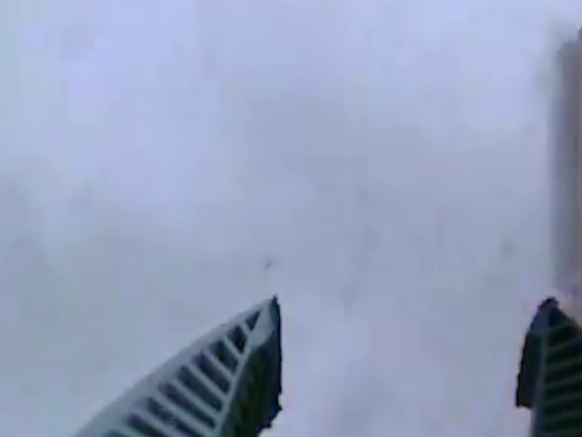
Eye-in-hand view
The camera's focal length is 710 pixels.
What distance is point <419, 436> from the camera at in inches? 6.3 inches
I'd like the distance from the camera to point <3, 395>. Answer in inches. 6.3 inches
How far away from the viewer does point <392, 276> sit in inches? 6.3 inches
